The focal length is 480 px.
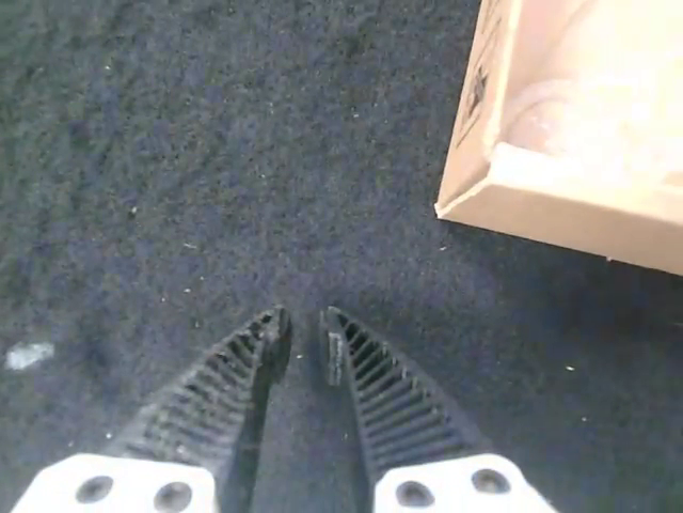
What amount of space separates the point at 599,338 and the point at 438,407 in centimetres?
6.8

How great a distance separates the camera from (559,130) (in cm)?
14.1

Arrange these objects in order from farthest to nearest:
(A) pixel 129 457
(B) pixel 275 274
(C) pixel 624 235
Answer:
(B) pixel 275 274 > (C) pixel 624 235 > (A) pixel 129 457

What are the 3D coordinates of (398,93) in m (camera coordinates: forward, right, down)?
(0.146, 0.019, -0.047)

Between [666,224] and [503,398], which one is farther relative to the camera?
[503,398]

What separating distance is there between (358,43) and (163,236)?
3.27 inches

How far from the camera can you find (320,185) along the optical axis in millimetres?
145

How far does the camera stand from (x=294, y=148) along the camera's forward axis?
0.146 m

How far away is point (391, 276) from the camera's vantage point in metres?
0.142

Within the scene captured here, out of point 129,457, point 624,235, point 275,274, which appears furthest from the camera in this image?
point 275,274

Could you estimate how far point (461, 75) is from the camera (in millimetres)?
145

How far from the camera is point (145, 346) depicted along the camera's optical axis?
143mm

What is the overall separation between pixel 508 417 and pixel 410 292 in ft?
0.144

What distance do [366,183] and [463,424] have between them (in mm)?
76

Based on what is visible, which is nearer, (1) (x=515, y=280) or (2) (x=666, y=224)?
(2) (x=666, y=224)

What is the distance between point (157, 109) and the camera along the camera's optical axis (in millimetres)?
149

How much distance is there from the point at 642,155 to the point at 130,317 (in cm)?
15.7

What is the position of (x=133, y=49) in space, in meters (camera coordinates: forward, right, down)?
(0.151, -0.063, -0.063)

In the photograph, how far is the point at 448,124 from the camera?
14.4 centimetres

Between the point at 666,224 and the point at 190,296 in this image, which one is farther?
the point at 190,296

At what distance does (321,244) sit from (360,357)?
0.043 metres

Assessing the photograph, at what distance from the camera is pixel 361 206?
144 millimetres

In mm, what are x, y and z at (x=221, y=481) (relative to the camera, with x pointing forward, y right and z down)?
(79, -19, 38)
